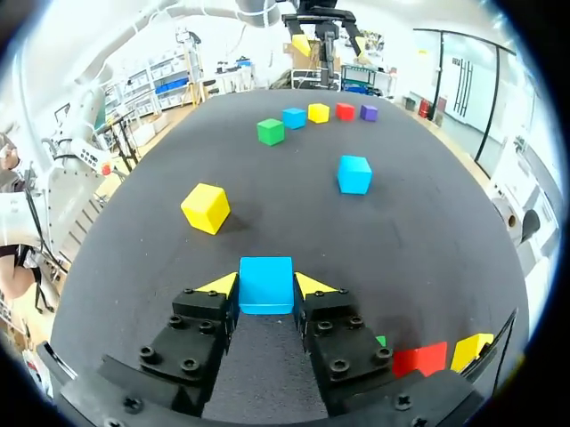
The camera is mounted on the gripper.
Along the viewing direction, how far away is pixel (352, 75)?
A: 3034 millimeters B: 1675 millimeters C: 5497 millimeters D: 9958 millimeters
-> A: 3034 millimeters
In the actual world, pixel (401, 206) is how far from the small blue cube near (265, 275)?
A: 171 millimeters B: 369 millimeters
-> A: 171 millimeters
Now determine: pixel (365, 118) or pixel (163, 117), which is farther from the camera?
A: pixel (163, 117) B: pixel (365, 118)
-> A: pixel (163, 117)
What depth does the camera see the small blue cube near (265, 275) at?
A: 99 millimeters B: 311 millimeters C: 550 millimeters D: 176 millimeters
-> A: 99 millimeters
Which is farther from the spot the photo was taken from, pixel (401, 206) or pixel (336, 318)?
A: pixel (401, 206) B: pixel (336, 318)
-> A: pixel (401, 206)
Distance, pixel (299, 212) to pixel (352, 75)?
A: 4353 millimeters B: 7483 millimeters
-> A: 4353 millimeters
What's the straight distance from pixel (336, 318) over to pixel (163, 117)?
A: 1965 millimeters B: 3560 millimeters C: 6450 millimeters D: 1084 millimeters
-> B: 3560 millimeters
